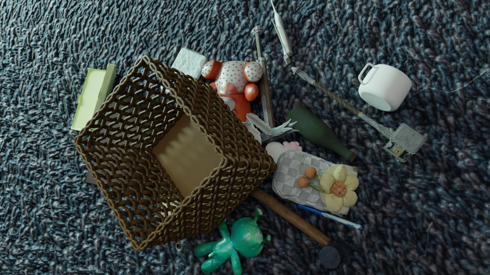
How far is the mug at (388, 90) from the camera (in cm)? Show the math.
Edges: (360, 71), (405, 97)
Actual size ≈ 11.2 cm
Size in pixels = √((405 - 360)² + (97 - 71)²) = 52 px
Focal length ≈ 350 px
Distance from the camera = focal length · actual size / size in pixels = 350 · 11.2 / 52 = 75.4 cm
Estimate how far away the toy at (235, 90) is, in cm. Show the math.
Edges: (201, 73), (262, 73)
Actual size ≈ 14.7 cm
Size in pixels = 262 - 201 = 61 px
Distance from the camera = focal length · actual size / size in pixels = 350 · 14.7 / 61 = 84.3 cm
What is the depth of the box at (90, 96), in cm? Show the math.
Edges: (100, 69), (79, 131)
Actual size ≈ 17.9 cm
Size in pixels = √((100 - 79)² + (131 - 69)²) = 65 px
Distance from the camera = focal length · actual size / size in pixels = 350 · 17.9 / 65 = 96.4 cm
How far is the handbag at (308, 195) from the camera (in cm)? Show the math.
Edges: (272, 185), (349, 207)
Actual size ≈ 16.7 cm
Size in pixels = √((349 - 272)² + (207 - 185)²) = 80 px
Distance from the camera = focal length · actual size / size in pixels = 350 · 16.7 / 80 = 73.1 cm
